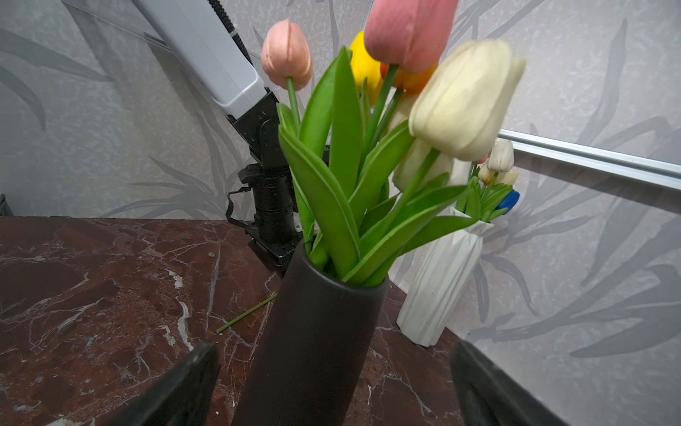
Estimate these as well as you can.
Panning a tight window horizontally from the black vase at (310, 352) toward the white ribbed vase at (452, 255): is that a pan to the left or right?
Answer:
right
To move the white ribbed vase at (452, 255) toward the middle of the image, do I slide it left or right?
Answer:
left
